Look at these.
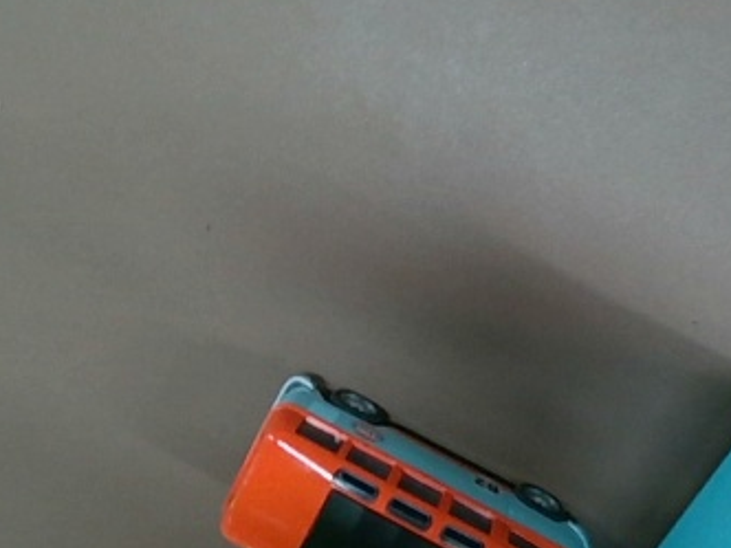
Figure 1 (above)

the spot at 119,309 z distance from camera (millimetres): 310
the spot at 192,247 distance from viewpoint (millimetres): 303
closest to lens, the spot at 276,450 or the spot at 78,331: spot at 276,450
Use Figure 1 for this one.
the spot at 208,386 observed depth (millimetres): 308
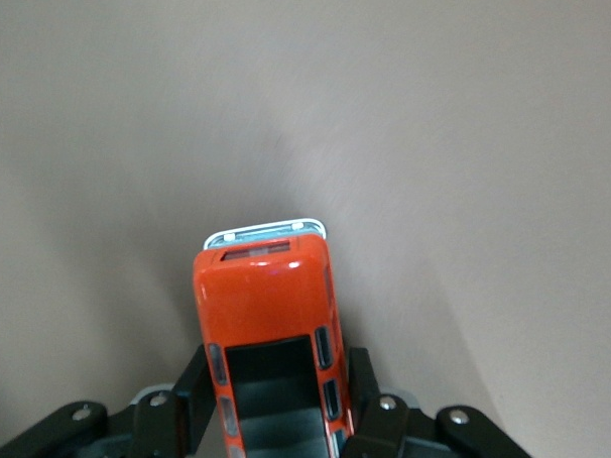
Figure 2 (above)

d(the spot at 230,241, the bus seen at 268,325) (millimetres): 38
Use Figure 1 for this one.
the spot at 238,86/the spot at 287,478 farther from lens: spot at 238,86
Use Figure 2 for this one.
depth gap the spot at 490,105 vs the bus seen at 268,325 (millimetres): 67
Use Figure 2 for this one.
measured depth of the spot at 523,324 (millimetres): 192
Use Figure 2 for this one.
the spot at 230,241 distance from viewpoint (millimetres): 143
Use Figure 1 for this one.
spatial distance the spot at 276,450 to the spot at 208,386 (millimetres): 64
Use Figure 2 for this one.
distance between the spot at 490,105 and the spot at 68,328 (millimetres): 225
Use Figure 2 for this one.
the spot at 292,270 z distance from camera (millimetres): 119
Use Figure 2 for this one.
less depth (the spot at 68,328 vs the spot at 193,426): spot at 193,426
